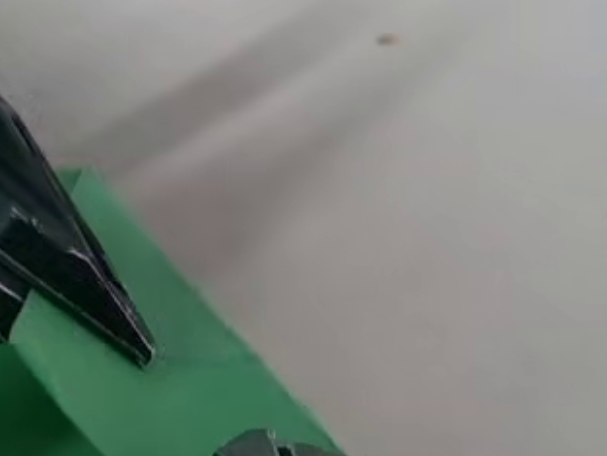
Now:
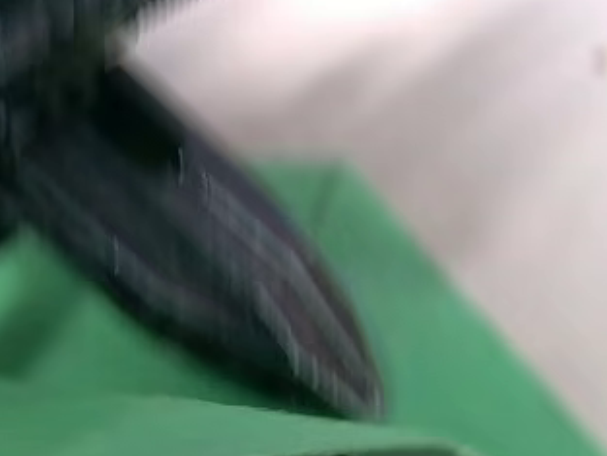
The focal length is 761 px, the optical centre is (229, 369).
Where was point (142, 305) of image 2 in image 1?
moved
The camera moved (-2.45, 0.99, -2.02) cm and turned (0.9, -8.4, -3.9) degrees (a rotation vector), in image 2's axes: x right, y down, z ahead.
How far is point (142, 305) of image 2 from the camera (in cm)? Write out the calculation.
Match in image 1: it moved, so can't triangulate
Estimated depth ≈ 11.9 cm
